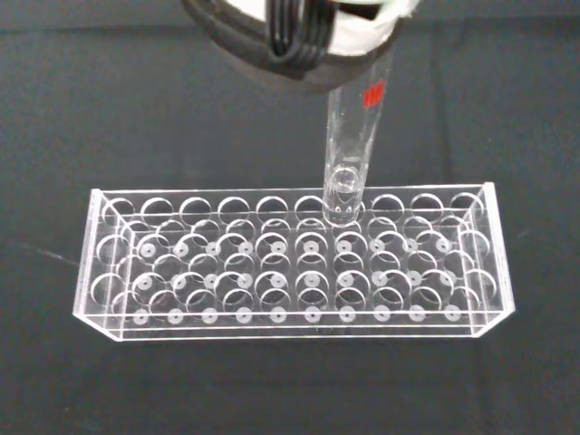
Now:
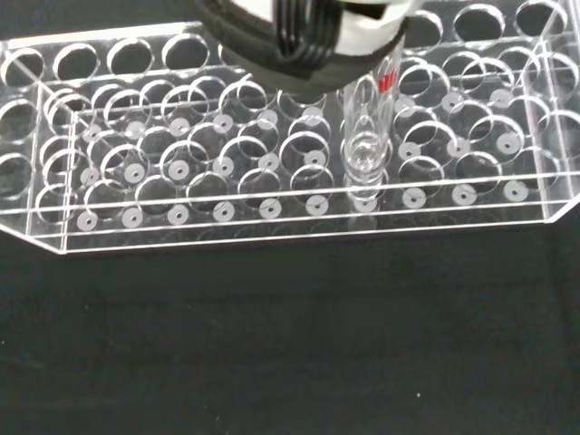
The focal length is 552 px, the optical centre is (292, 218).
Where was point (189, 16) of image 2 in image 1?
[224, 167]
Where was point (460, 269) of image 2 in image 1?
[414, 369]
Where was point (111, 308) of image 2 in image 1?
[154, 386]
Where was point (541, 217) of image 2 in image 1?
[470, 333]
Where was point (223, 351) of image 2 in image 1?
[239, 423]
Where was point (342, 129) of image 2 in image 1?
[334, 261]
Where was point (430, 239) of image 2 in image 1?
[393, 346]
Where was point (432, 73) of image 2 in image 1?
[397, 225]
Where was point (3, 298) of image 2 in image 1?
[69, 374]
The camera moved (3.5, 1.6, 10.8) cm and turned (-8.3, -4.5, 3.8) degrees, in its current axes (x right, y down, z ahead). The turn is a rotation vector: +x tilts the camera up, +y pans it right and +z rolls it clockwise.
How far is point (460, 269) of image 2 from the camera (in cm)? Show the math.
Match in image 1: (414, 369)
Lens distortion: small
With the camera's turn undone = (414, 369) rotated by (8.3, 4.5, -3.8) degrees = (463, 278)
Shift in y = 278 - 269 = 9 px, too small to triangulate
Depth by eye ≈ 26.4 cm
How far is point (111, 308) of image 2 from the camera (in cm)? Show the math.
Match in image 1: (154, 386)
Lens distortion: small
With the camera's turn undone = (154, 386) rotated by (8.3, 4.5, -3.8) degrees = (211, 307)
Shift in x = 211 - 111 = 100 px
Pixels from centre = 211 - 292 = -81 px
Depth = (focal length × move right - pixels from centre × move ahead) / shift = (552 × 3.5 - (-81) × 10.8) / 100 = (1932 - (-874.8)) / 100 = 2806.8 / 100 = 28.1 cm
